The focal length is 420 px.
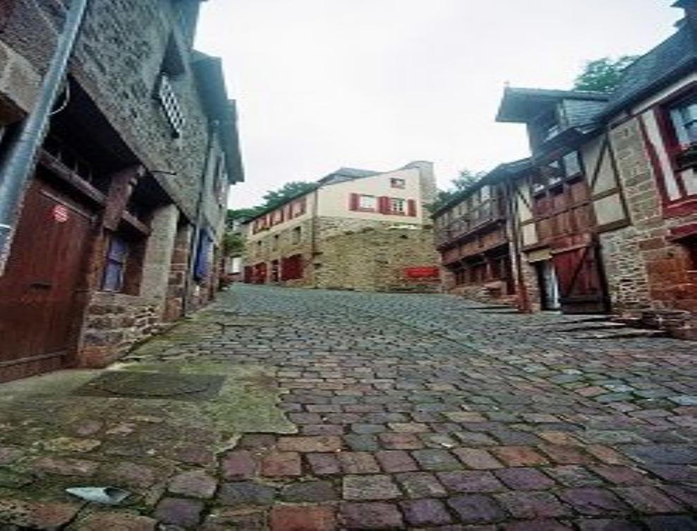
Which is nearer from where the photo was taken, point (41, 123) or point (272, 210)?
point (41, 123)

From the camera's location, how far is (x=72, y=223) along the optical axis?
4.47 m

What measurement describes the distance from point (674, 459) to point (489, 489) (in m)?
1.46

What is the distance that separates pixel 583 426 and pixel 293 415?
2315 mm

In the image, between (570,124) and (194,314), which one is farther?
(570,124)

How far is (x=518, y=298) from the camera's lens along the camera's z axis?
13.9m

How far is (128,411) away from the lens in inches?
122

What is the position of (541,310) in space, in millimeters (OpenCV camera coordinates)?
(6316, 1458, 13836)

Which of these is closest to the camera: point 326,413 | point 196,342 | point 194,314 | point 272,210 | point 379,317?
point 326,413

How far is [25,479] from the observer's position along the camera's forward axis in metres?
2.03

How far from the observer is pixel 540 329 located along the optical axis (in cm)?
913

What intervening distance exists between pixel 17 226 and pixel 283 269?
82.6 feet

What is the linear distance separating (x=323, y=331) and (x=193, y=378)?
3.89 m

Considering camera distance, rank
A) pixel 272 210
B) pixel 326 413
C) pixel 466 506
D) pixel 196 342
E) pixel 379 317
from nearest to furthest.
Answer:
pixel 466 506
pixel 326 413
pixel 196 342
pixel 379 317
pixel 272 210

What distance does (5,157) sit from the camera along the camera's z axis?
259 cm

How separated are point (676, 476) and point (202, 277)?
9.36 m

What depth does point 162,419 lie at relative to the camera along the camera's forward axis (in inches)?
118

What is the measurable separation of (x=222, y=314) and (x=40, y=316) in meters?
5.41

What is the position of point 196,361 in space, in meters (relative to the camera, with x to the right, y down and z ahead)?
(-1.77, 1.12, 4.93)

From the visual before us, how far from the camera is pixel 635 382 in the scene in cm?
480

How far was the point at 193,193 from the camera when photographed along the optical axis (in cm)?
877

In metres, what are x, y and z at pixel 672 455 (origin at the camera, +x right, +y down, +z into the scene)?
(2.17, 1.27, 2.84)
